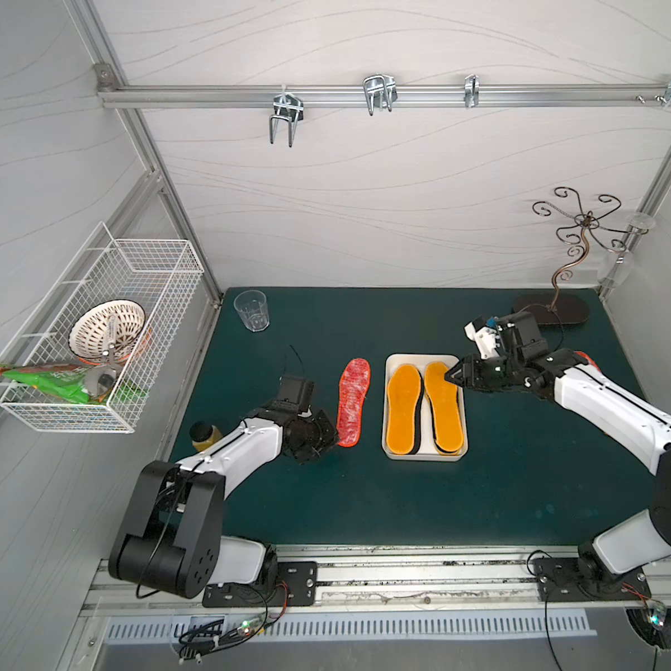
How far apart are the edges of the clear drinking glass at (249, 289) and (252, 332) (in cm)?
12.0
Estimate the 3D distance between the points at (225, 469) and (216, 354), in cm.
66.9
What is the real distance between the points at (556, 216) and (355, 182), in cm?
48.8
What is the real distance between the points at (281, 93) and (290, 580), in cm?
92.0
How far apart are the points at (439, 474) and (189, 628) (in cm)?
53.4
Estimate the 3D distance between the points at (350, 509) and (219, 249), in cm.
77.7
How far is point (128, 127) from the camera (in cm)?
86.5
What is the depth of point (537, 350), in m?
0.689
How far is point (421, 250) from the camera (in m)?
1.175
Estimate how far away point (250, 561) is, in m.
0.617
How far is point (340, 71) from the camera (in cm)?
80.5
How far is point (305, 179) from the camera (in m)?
0.997
